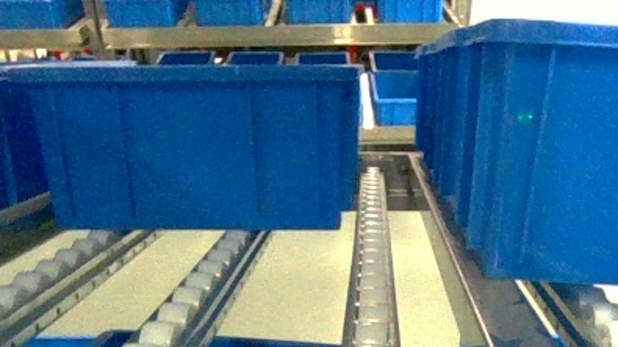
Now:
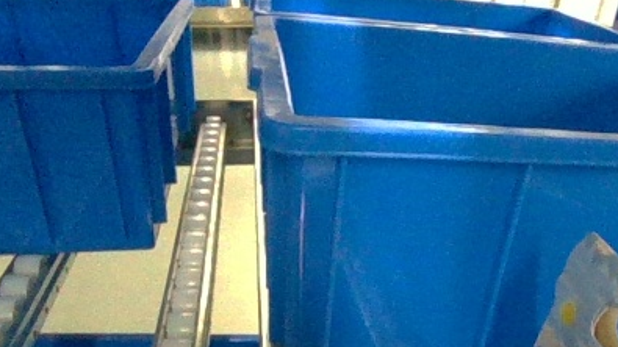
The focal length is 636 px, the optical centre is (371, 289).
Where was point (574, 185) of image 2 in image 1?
out of view
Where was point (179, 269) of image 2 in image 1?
[362, 244]
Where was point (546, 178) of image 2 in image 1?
out of view
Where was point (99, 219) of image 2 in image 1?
[297, 200]
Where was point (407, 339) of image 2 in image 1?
[596, 241]
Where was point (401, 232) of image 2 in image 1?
[597, 126]
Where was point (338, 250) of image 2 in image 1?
[542, 141]
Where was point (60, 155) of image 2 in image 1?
[275, 139]
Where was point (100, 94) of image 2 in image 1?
[315, 87]
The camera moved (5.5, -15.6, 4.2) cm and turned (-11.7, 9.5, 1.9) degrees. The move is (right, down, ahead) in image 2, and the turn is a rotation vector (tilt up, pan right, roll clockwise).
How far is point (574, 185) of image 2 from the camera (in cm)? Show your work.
In image 1: out of view, so can't triangulate
Depth by eye ≈ 34.4 cm
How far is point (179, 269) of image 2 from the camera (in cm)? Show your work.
In image 1: (362, 244)
Lens distortion: small
Without the rotation = (362, 244) rotated by (11.7, -9.5, -1.9) degrees = (249, 110)
Disparity in y = 110 − 269 = -159 px
Pixels from centre = 110 − 289 = -179 px
Depth = (focal length × move down − pixels from centre × move ahead) / disparity = (636 × (-15.6) − (-179) × 4.2) / (-159) = (-9921.6 − (-751.8)) / (-159) = -9169.8 / (-159) = 57.7 cm
